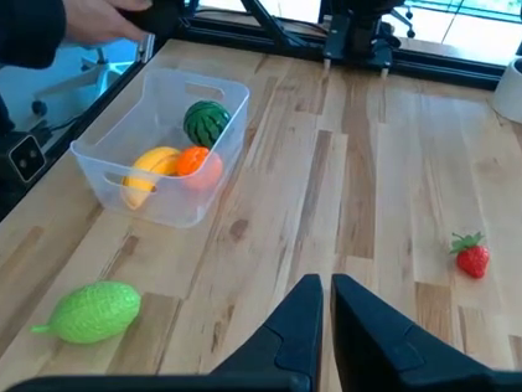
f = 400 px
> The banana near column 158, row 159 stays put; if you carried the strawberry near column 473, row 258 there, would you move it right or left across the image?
Left.
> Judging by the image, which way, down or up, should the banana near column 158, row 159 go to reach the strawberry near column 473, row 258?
Down.
